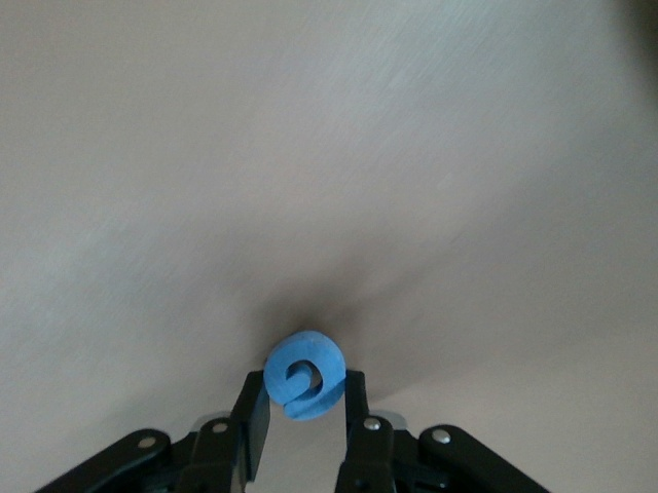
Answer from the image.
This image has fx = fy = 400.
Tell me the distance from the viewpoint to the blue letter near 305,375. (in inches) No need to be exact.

6

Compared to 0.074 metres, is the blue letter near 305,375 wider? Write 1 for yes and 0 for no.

0

